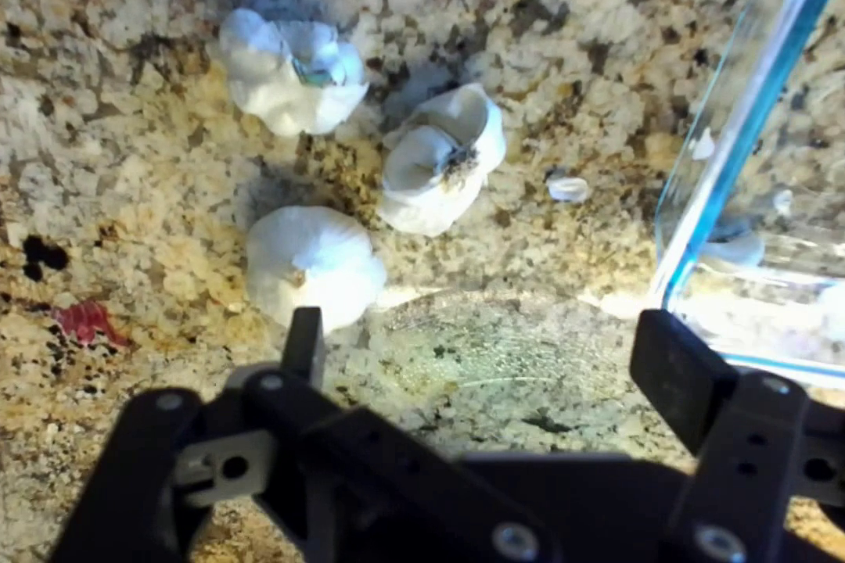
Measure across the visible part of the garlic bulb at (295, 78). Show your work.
Real size ≈ 5.5 cm
Edge pixels: (223, 65), (366, 91)
Apparent size = √((366 − 223)² + (91 − 65)²) = 145 px
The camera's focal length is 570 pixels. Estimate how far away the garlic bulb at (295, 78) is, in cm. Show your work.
Depth = focal length × real size / apparent size = 570 × 5.5 / 145 = 21.6 cm
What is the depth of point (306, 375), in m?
0.124
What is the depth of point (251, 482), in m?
0.117
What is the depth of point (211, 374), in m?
0.319
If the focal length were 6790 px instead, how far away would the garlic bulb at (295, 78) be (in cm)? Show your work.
Depth = focal length × real size / apparent size = 6790 × 5.5 / 145 = 257.6 cm
